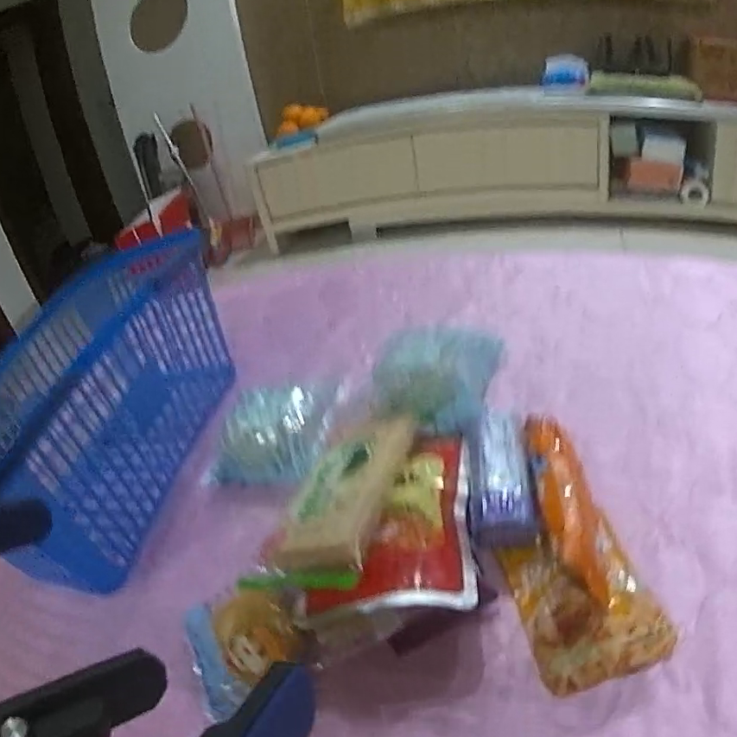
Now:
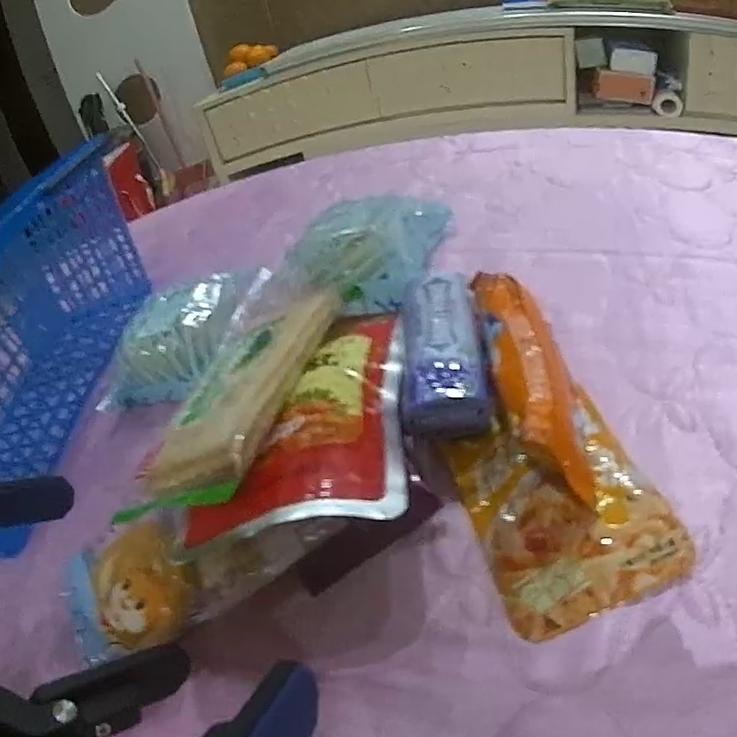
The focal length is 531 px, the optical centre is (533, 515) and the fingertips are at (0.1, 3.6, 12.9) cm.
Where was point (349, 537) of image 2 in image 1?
[434, 618]
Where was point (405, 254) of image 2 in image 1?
[469, 385]
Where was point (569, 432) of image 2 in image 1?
[592, 551]
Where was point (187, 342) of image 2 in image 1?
[287, 441]
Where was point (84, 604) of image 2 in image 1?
[207, 646]
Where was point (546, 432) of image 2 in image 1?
[576, 554]
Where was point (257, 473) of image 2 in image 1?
[367, 566]
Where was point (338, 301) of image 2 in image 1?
[417, 425]
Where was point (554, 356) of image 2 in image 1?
[583, 491]
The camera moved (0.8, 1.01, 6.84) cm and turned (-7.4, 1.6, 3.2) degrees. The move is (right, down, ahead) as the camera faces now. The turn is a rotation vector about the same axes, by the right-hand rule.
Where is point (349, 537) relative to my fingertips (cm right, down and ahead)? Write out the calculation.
In image 1: (434, 618)
Lens distortion: small
Corrected for the turn = (434, 618) rotated by (7.4, -1.6, -3.2) degrees = (424, 554)
Disparity in x = 424 − 349 = 75 px
Pixels from centre = 424 − 533 = -109 px
Depth = (focal length × move right − pixels from centre × move ahead) / disparity = (531 × 0.8 − (-109) × 6.84) / 75 = (424.8 − (-745.56)) / 75 = 1170.36 / 75 = 15.6 cm
Right of the camera ≈ -5.7 cm
Down from the camera ≈ 0.7 cm
From the fingertips = (right, down, depth) − fingertips = (-5.7, 0.7, 15.6) − (0.1, 3.6, 12.9) = (-5.8, -2.9, 2.7) cm
Is that point where the fingertips would close? no
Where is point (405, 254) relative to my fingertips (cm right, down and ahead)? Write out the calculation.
In image 1: (469, 385)
Lens distortion: too large to triangulate
Depth by eye ≈ 21.5 cm
Right of the camera ≈ -5.8 cm
Down from the camera ≈ -11.8 cm
From the fingertips = (right, down, depth) − fingertips = (-5.8, -11.8, 21.5) − (0.1, 3.6, 12.9) = (-5.9, -15.4, 8.6) cm
Is that point where the fingertips would close? no
